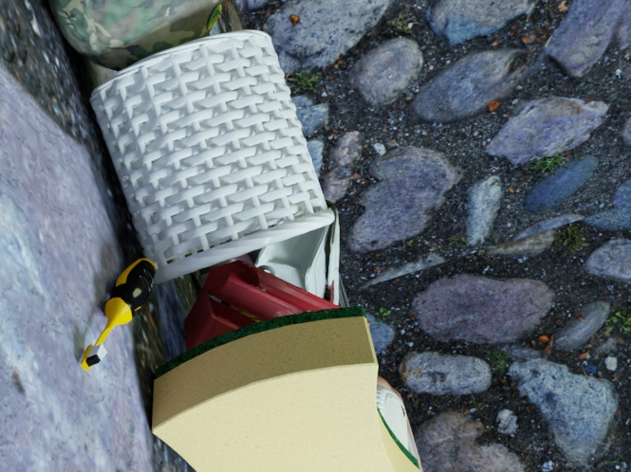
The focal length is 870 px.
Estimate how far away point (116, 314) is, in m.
0.68
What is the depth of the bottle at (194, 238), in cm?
103.4
